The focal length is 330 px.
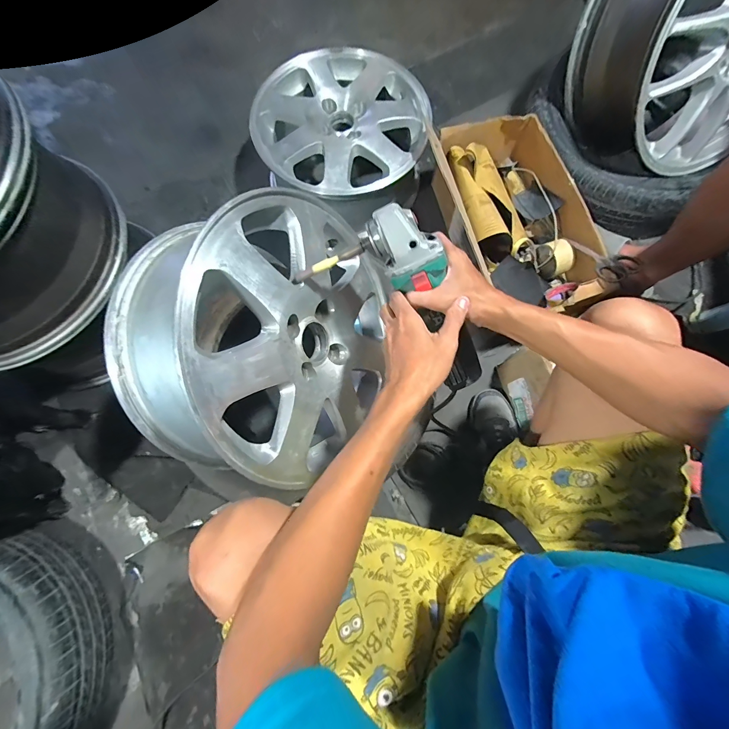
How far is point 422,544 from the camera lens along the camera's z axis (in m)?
0.47

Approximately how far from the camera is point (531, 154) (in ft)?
2.69

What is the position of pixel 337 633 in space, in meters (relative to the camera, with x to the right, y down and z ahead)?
(-0.024, 0.242, 0.297)

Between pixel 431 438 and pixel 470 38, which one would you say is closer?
pixel 431 438

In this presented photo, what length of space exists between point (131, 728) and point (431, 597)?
0.75 meters

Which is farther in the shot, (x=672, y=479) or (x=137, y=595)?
(x=137, y=595)

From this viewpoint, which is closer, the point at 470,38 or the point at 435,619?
the point at 435,619

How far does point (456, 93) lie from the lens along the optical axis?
3.405 ft

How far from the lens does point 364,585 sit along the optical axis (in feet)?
1.10

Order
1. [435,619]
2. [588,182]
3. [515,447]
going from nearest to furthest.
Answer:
[435,619]
[515,447]
[588,182]

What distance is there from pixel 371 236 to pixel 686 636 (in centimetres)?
39.7

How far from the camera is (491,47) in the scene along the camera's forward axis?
1.05 m

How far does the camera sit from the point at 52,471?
639 mm

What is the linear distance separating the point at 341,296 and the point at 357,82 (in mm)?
652

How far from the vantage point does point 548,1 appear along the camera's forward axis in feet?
3.57

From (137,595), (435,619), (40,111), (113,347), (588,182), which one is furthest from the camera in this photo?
(40,111)

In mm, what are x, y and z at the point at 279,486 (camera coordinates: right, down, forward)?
(-108, 155, 421)

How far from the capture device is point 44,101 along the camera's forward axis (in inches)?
39.53

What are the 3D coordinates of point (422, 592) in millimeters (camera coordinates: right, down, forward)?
(68, 270, 391)

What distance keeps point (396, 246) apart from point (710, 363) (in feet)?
1.08

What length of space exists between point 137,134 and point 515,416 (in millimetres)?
1363

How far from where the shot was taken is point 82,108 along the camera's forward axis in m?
1.00

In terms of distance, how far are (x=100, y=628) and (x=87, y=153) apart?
1.26m
